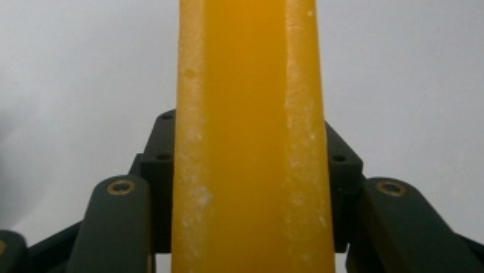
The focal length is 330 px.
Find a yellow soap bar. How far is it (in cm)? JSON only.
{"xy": [253, 270], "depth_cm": 6.8}
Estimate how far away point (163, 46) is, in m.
0.24
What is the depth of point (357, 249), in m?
0.08
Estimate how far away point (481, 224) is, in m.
0.21
